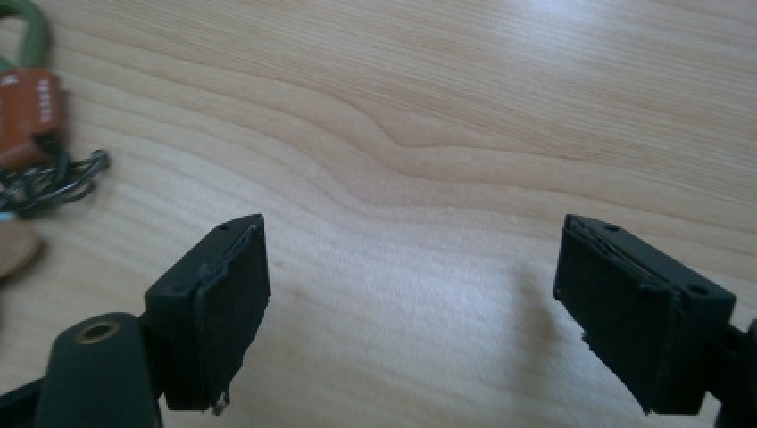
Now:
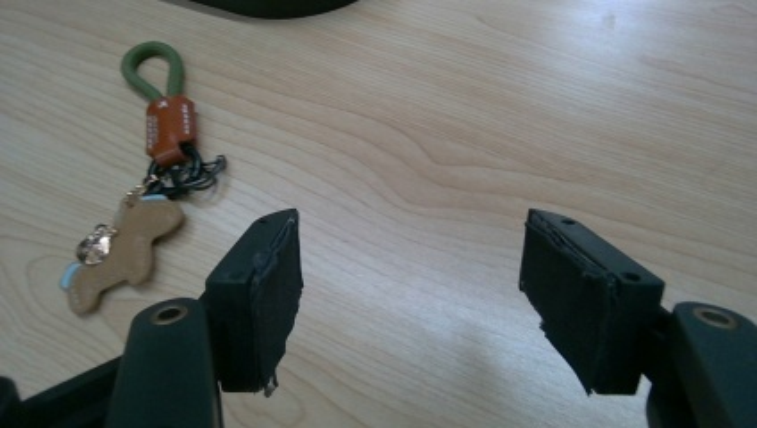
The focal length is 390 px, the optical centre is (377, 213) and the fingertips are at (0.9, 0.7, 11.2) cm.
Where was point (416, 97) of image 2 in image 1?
[369, 57]
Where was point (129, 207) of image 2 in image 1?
out of view
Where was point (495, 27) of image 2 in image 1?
out of view
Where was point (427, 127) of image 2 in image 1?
[385, 96]
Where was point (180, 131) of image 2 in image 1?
[35, 119]
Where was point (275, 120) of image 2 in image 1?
[178, 97]
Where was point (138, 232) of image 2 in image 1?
out of view
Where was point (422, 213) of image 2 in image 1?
[383, 215]
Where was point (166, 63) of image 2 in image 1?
[25, 23]
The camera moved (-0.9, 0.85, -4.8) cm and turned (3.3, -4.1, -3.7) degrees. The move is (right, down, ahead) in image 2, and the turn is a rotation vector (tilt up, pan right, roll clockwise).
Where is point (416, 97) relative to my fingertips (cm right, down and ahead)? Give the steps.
In image 1: (369, 57)
Lens distortion: small
Without the rotation = (369, 57) rotated by (-3.3, 4.1, 3.7) degrees = (406, 83)
Disparity in y = 83 - 97 = -14 px
Pixels from centre = 83 - 213 = -130 px
Depth = (focal length * move down - pixels from centre * move ahead) / disparity = (390 * 0.85 - (-130) * (-4.8)) / (-14) = (331.5 - 624) / (-14) = -292.5 / (-14) = 20.9 cm
Right of the camera = (x - centre x) * depth / focal length = (416 - 377) * 20.9 / 390 = 2.1 cm
Down from the camera = (y - centre y) * depth / focal length = (97 - 213) * 20.9 / 390 = -6.2 cm
Offset = (right, down, depth) - fingertips = (2.1, -6.2, 20.9) - (0.9, 0.7, 11.2) = (1.2, -6.9, 9.7) cm
Would the fingertips close on that exact spot? no
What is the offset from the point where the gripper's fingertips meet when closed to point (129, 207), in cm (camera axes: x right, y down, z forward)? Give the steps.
In image 1: out of view, so can't triangulate
Estimated depth: about 17.7 cm
Right of the camera = (x - centre x) * depth / focal length = (129 - 377) * 17.7 / 390 = -11.3 cm
Down from the camera = (y - centre y) * depth / focal length = (207 - 213) * 17.7 / 390 = -0.3 cm
Offset = (right, down, depth) - fingertips = (-11.3, -0.3, 17.7) - (0.9, 0.7, 11.2) = (-12.2, -1.0, 6.5) cm
Would the fingertips close on that exact spot? no
